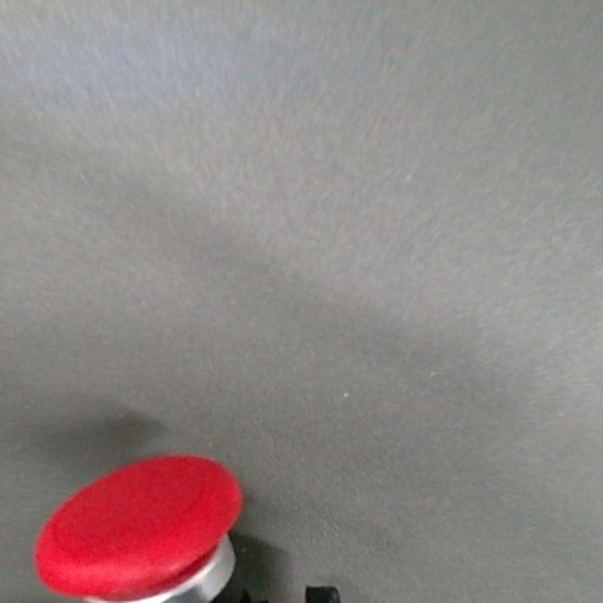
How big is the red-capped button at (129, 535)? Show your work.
True size ≈ 3.9 cm
Edges: (42, 579), (237, 482)
Size in pixels = √((237 − 42)² + (579 − 482)²) = 218 px
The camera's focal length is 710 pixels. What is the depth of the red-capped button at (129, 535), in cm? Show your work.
Depth = focal length × true size ÷ size in pixels = 710 × 3.9 ÷ 218 = 12.7 cm
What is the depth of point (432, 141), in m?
0.143
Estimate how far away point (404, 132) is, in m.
0.142
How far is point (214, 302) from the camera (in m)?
0.149
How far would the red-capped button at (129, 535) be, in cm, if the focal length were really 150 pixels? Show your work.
Depth = focal length × true size ÷ size in pixels = 150 × 3.9 ÷ 218 = 2.7 cm
